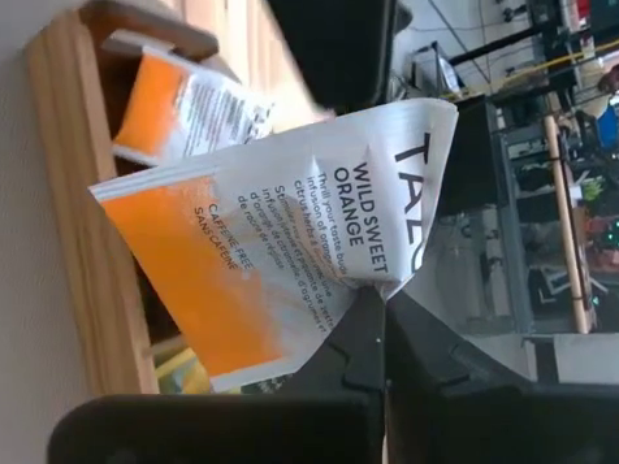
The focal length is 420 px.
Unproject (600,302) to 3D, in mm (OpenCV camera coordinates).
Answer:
(1802, 435, 2463)

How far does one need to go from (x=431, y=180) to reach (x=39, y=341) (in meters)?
0.201

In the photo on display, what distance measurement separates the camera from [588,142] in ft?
8.239

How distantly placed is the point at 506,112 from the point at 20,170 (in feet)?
8.815

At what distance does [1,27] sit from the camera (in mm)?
216

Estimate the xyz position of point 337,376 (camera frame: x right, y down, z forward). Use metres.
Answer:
(0.004, 0.021, 0.062)

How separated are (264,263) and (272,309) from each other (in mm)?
14

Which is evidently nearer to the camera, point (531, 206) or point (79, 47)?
point (79, 47)

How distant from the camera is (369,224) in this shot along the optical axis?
3.99 inches

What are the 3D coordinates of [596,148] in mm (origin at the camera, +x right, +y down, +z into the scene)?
(1791, -520, 2488)

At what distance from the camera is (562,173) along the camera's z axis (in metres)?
2.272

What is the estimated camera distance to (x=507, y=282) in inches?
100.00

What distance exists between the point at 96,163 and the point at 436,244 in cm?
262.2

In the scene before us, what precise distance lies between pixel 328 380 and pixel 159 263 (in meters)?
0.064

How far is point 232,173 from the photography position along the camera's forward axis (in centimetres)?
10.0

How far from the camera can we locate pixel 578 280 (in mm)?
2201

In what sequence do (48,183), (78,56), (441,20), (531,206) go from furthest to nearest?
(441,20), (531,206), (48,183), (78,56)

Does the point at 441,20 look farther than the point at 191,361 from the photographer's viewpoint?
Yes

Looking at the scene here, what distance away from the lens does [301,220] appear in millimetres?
103

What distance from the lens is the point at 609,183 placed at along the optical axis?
2.453m

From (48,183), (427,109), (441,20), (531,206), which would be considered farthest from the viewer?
(441,20)

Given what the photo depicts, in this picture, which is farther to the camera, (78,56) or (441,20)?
(441,20)

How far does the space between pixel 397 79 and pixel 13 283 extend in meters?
2.674
